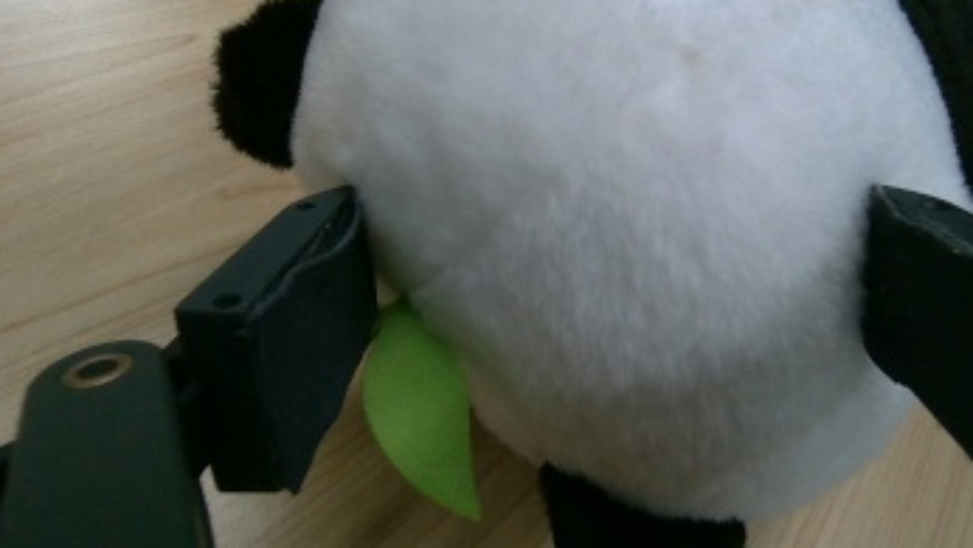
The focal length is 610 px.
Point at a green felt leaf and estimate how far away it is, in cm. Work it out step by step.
Pixel: (423, 414)
Opposite edges: (401, 301), (429, 495)
Size in pixels = sqrt((429 - 401)^2 + (495 - 301)^2) = 196 px
Real size ≈ 2.8 cm
Depth = focal length * real size / size in pixels = 610 * 2.8 / 196 = 8.7 cm
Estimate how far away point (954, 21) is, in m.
0.122
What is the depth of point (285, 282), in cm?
7.0
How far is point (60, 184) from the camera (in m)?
0.146
